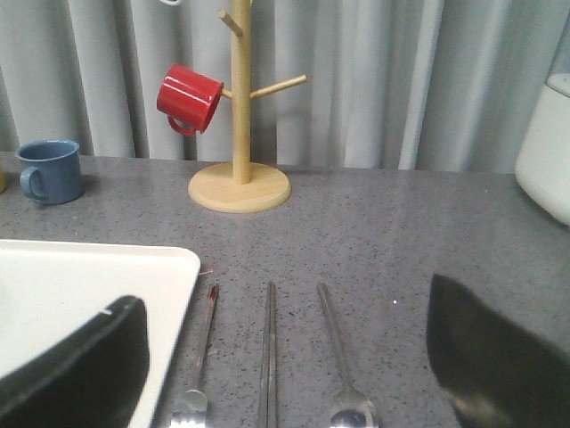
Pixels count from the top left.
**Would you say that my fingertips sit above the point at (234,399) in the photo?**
Yes.

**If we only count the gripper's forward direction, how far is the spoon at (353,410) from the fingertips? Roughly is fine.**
Around 16 centimeters.

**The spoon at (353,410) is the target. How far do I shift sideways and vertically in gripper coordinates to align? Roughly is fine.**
Right 5 centimeters and down 19 centimeters.

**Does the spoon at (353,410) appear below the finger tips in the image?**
Yes.

